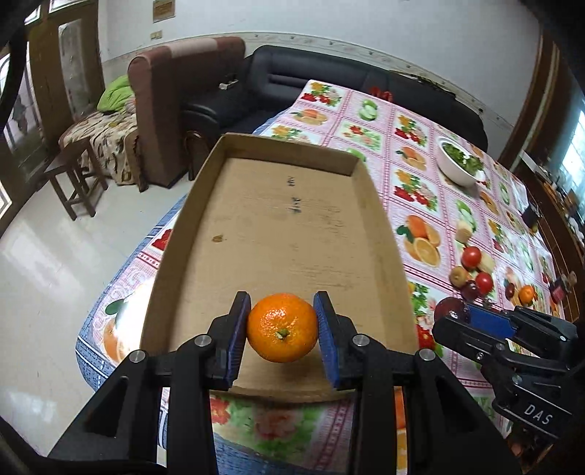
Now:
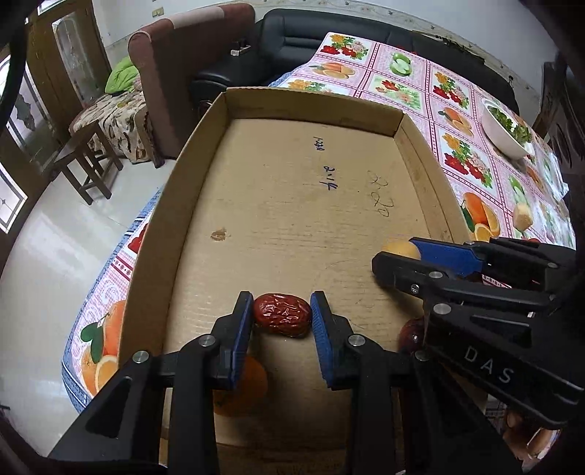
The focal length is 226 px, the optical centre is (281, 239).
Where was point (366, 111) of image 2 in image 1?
[329, 156]
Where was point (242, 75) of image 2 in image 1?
[229, 109]
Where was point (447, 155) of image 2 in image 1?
[396, 188]
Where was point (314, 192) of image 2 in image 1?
[286, 215]
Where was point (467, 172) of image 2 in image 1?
[413, 199]
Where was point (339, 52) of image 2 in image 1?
[316, 99]
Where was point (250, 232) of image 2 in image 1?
[242, 240]
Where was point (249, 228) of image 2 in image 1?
[241, 237]
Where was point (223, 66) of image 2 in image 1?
[212, 99]
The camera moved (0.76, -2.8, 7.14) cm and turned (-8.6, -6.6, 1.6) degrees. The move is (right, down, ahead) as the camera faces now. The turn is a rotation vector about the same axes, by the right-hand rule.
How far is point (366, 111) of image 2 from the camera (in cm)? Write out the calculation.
Match in image 1: (329, 156)
Lens distortion: too large to triangulate
Estimated depth ≈ 20.6 cm
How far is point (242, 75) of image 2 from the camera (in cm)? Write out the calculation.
Match in image 1: (229, 109)
Lens distortion: too large to triangulate
Estimated depth ≈ 95.8 cm
